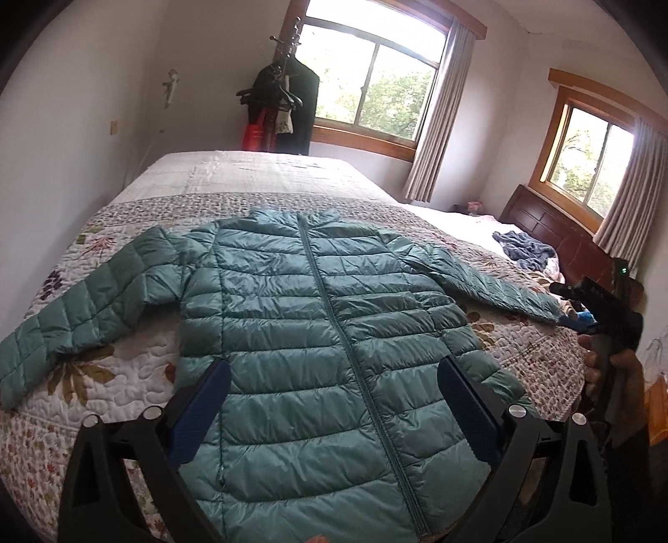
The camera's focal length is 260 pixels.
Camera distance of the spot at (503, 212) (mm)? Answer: ~2389 mm
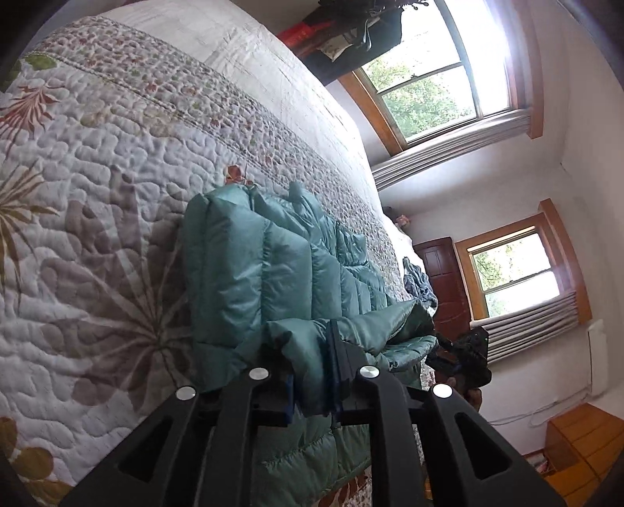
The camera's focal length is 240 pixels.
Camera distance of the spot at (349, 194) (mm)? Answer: ~564 mm
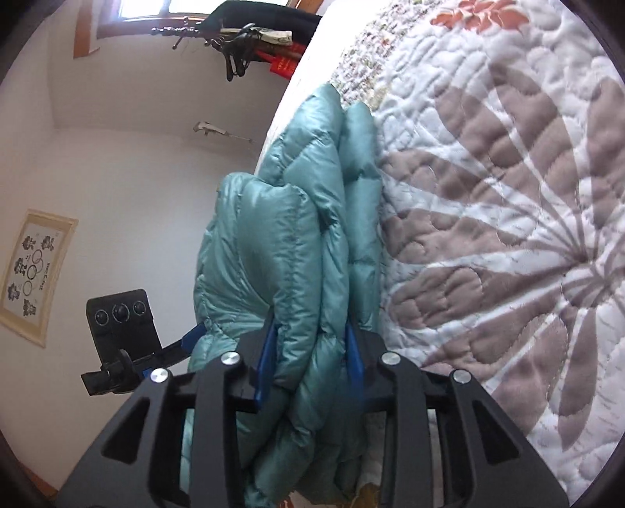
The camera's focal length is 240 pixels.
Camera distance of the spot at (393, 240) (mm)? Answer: ~142 mm
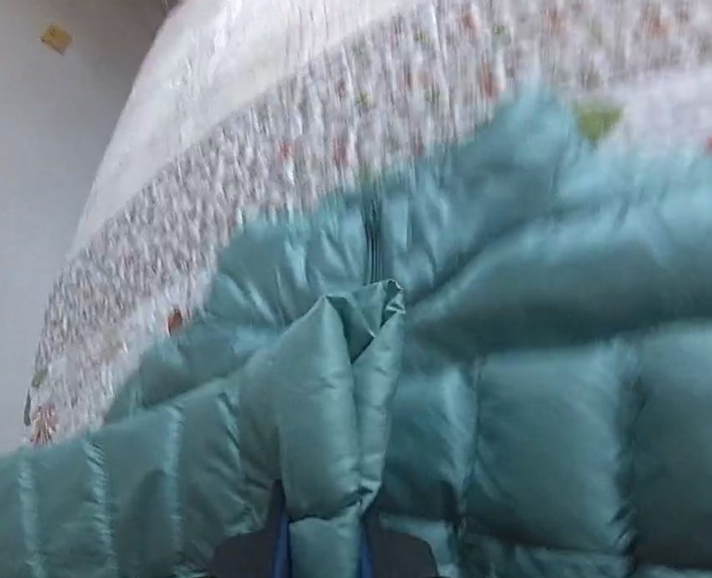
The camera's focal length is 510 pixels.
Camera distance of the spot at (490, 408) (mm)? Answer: ~168 mm
